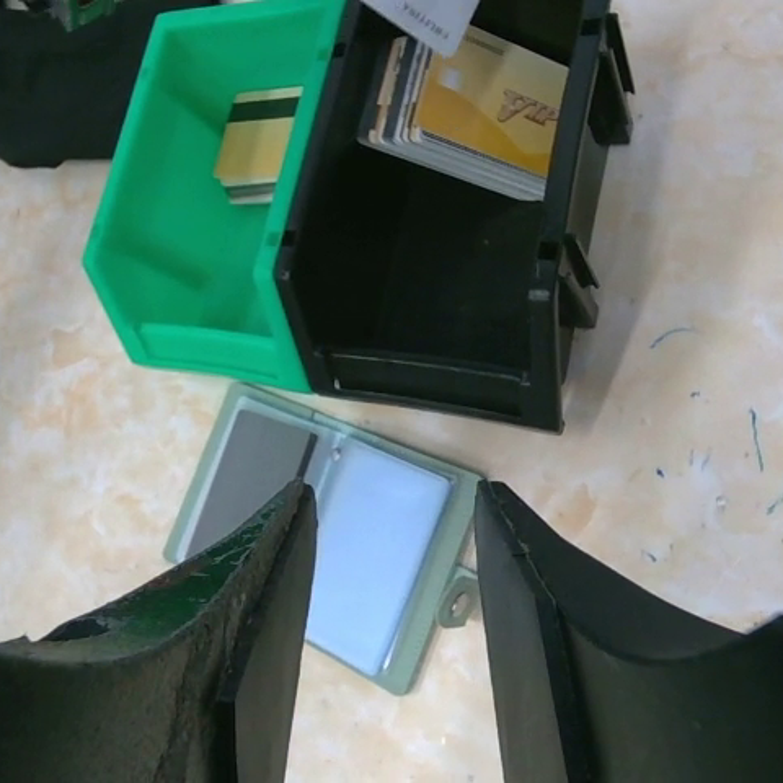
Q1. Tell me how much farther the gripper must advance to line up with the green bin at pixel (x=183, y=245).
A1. 235 mm.

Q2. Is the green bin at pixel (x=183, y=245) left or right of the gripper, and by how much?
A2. 124 mm left, more or less.

